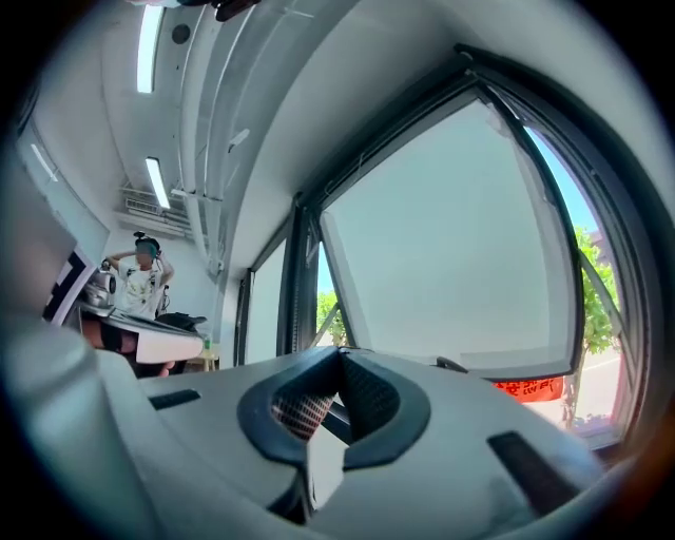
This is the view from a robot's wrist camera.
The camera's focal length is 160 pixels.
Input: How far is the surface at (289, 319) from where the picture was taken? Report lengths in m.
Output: 0.583 m or so.
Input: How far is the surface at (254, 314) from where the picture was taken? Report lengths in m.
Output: 1.673 m or so.
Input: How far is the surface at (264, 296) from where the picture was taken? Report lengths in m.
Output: 1.426 m or so.
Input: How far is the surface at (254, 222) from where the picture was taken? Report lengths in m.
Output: 1.023 m or so.
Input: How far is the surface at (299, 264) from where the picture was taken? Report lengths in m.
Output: 0.646 m or so.
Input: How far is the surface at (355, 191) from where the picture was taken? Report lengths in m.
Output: 0.620 m or so.
